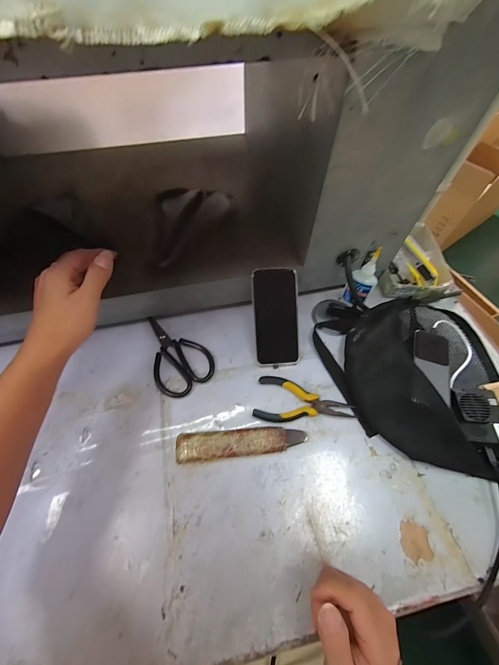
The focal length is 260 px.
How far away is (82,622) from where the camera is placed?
299mm

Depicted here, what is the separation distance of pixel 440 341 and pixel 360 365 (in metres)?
0.14

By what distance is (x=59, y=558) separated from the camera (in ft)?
1.08

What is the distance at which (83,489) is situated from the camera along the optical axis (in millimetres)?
363

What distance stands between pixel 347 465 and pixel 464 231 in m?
2.03

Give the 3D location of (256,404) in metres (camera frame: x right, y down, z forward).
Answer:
(0.010, 0.117, 0.417)

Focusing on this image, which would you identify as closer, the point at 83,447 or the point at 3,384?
the point at 3,384

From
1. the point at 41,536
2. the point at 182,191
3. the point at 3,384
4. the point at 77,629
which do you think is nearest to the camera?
the point at 3,384

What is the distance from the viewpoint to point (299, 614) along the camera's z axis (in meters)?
0.30

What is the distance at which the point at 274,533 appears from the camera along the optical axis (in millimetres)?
336

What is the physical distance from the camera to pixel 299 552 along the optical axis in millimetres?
325

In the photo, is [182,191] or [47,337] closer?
[47,337]

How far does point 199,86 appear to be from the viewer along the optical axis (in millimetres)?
668

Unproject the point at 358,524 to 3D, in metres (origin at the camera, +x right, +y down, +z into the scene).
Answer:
(0.142, 0.251, 0.338)

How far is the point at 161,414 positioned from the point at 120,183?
20.52 inches

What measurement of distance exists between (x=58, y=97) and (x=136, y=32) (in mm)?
707

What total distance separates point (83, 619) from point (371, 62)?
2.146 ft

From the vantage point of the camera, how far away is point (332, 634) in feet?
0.74

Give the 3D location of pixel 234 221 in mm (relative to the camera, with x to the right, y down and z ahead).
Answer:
(-28, -210, 489)

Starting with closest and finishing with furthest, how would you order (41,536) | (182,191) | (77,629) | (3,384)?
(3,384), (77,629), (41,536), (182,191)

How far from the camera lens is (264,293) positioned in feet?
1.44

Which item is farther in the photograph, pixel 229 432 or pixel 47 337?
pixel 229 432

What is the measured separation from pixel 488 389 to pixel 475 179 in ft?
4.81
